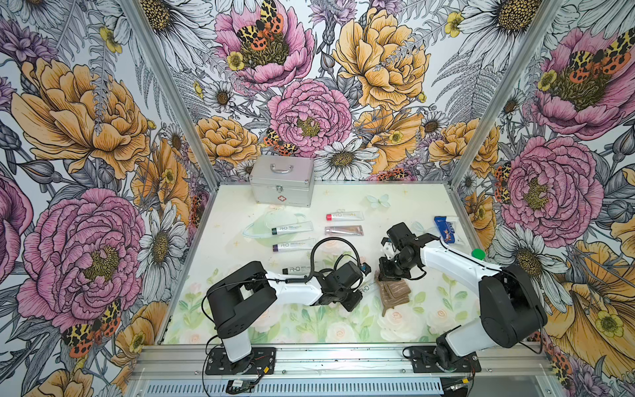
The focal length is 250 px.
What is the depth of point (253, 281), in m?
0.52
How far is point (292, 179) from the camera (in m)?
1.03
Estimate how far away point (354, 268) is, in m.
0.71
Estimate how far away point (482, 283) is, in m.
0.46
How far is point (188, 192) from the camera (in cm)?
104.9
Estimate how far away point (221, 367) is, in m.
0.74
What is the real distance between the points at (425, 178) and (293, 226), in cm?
71.1
